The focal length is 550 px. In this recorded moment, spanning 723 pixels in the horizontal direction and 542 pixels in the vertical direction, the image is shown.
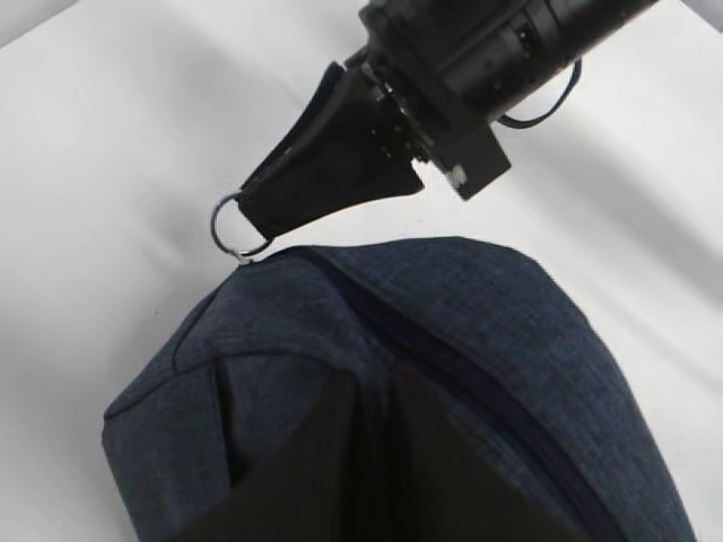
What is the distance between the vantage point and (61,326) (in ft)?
1.01

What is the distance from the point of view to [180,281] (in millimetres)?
335

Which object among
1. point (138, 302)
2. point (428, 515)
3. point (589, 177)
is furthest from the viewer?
point (589, 177)

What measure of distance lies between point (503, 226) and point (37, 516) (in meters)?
0.34

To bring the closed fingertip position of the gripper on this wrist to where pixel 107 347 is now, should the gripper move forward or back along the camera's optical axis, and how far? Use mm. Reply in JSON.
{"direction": "forward", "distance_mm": 191}

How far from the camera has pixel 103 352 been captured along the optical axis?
0.31 meters

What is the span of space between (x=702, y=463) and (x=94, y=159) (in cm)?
46.1

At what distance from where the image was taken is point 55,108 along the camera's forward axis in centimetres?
34.9

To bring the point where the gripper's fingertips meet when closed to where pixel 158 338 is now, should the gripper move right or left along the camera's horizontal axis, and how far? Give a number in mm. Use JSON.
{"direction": "left", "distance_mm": 119}

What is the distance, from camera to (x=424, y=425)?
0.305 feet

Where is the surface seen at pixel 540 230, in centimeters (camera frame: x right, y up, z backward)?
(13.7, 1.7, -42.6)

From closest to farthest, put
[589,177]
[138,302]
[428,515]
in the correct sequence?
1. [428,515]
2. [138,302]
3. [589,177]

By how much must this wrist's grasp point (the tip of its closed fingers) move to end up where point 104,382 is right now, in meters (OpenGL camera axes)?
(-0.142, -0.035, -0.185)

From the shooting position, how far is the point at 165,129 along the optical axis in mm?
365

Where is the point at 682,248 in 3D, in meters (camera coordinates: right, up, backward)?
(0.266, 0.003, -0.464)

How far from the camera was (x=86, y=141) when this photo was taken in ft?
1.14

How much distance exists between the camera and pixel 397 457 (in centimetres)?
8.6

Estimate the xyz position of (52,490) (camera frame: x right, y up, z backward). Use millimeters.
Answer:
(-156, -120, -283)

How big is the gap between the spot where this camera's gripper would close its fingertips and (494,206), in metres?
0.33

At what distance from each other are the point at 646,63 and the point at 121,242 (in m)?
0.49

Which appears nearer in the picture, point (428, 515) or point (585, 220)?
point (428, 515)

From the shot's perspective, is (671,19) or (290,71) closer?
(290,71)

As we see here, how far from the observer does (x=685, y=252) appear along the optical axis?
0.46 m

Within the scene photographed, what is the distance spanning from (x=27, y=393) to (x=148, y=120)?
178 mm

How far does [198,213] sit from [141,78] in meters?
0.10

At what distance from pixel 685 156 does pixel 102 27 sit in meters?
0.48
